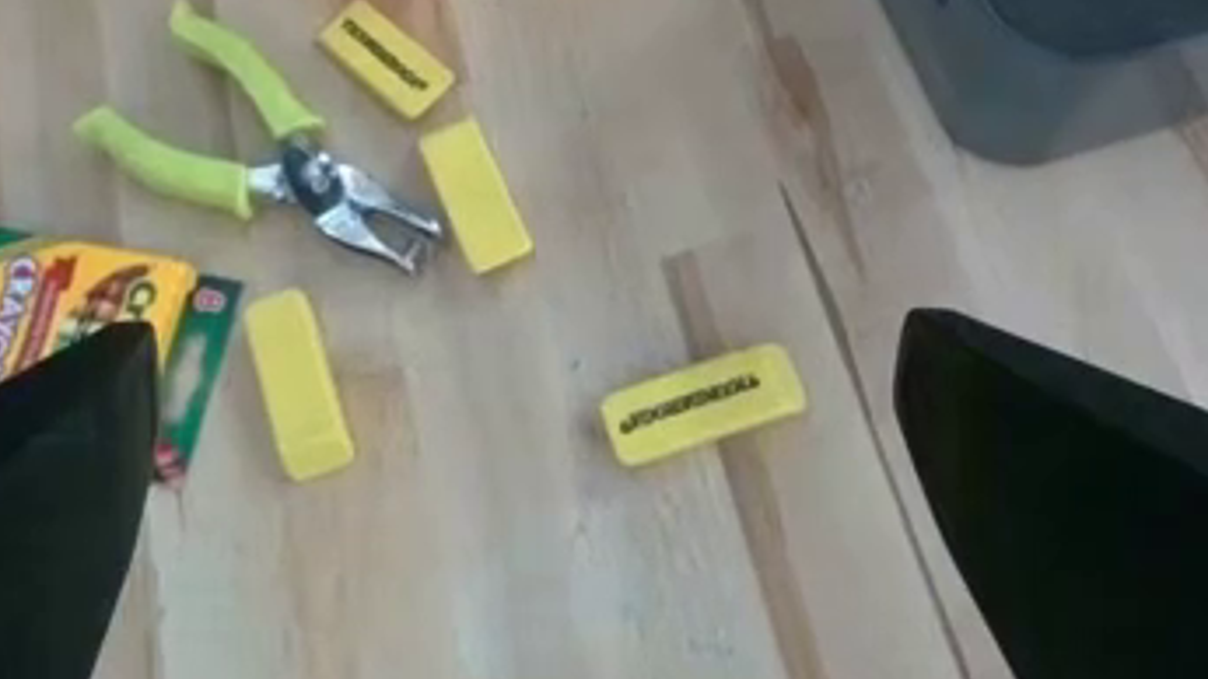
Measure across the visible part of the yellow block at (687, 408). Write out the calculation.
Physical span ≈ 5.7 cm
Edges: (611, 434), (797, 372)
Span in pixels = √((797 − 611)² + (434 − 372)²) = 196 px
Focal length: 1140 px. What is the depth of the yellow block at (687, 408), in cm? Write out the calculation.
Depth = focal length × physical span / span in pixels = 1140 × 5.7 / 196 = 33.2 cm
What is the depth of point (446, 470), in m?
0.349
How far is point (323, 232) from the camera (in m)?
0.374
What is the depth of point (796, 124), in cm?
37.2
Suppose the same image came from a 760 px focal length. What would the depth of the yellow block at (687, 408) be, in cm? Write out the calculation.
Depth = focal length × physical span / span in pixels = 760 × 5.7 / 196 = 22.1 cm
